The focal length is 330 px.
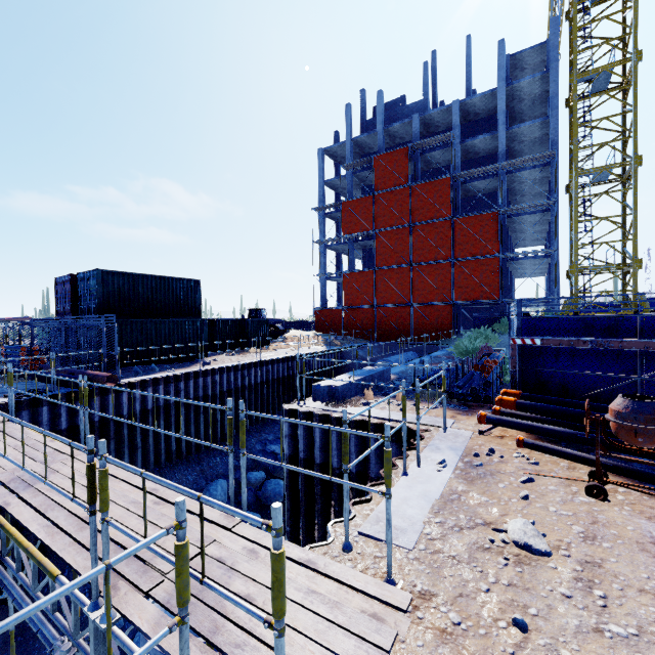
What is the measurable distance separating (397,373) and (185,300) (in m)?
14.4

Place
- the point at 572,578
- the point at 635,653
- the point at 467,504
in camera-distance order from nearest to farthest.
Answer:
the point at 635,653
the point at 572,578
the point at 467,504

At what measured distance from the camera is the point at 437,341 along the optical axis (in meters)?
31.6

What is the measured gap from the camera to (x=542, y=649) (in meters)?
2.29

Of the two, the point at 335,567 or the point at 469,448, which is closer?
the point at 335,567

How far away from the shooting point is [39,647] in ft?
30.9

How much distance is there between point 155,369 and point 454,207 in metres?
30.2

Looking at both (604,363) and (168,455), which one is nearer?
(604,363)

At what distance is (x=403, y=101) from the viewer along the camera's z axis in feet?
141

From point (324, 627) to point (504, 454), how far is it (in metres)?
4.23

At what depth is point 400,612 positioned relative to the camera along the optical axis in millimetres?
2604

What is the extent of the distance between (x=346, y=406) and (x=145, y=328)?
13615 mm

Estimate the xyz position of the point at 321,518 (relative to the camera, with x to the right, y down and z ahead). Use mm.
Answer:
(-142, 4813, 8258)

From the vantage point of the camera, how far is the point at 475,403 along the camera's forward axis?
8891 mm

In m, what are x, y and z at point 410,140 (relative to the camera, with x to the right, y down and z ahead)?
(9.89, -22.15, 38.84)

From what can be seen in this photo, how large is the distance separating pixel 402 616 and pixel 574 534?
2.19 m

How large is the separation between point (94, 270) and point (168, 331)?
4.66 metres

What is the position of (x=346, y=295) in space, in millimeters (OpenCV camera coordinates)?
(2143, -3648, 37062)

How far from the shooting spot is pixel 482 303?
31016 mm

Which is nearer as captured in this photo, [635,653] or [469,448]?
[635,653]

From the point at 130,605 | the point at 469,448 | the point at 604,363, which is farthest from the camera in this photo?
the point at 604,363

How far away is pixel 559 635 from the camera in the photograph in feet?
7.84

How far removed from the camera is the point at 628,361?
19.9 ft
